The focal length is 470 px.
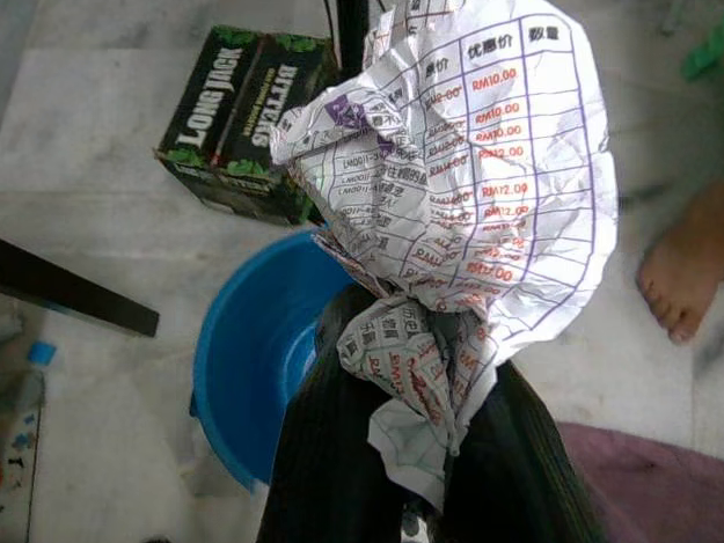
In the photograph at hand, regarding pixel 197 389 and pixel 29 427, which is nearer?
pixel 197 389

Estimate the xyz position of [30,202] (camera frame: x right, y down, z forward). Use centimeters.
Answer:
(-54.8, -11.5, 77.1)

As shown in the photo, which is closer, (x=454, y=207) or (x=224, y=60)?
(x=454, y=207)

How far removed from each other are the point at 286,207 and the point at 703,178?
0.67 metres

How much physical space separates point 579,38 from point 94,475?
30.28 inches

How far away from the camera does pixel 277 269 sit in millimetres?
490

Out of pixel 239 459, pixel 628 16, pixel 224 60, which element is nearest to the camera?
pixel 239 459

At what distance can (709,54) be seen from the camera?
79.0 cm

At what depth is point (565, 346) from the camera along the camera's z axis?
66.0 centimetres

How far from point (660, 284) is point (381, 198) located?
72.6 centimetres

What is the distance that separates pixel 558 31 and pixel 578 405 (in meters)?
0.67

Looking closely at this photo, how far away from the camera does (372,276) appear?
0.08m

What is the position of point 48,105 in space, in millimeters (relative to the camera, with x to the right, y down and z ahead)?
(-555, -293, 823)

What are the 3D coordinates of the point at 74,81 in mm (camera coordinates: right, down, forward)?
(-515, -341, 834)

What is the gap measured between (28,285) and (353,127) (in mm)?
489

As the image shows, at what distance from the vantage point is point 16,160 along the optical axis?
2.612 feet

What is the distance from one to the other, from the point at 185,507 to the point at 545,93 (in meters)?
0.71

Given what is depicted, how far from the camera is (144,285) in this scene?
2.344 feet

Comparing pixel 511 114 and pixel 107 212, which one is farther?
pixel 107 212

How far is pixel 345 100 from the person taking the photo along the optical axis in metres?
0.08

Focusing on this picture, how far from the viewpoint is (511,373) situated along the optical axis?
0.07m

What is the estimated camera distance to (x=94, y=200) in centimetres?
76.3

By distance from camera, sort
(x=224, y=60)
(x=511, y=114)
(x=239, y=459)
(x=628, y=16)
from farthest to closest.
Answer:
1. (x=628, y=16)
2. (x=224, y=60)
3. (x=239, y=459)
4. (x=511, y=114)
